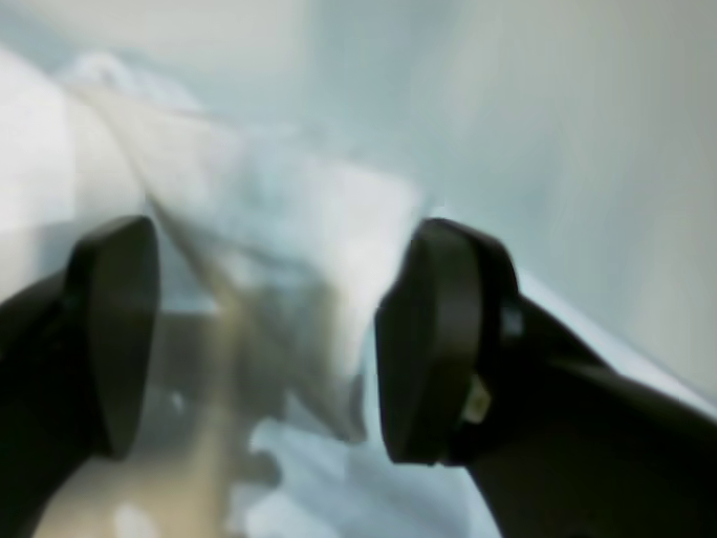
Let me know the depth of the t-shirt @ (258, 220). Give it in cm.
15.3 cm
What's the 3D distance the t-shirt @ (258, 220) to the spot at pixel (234, 313) in cm?
2.6 cm
Length of the straight line joining the spot at pixel (3, 175) and the spot at pixel (454, 90) in cm?
14.3 cm
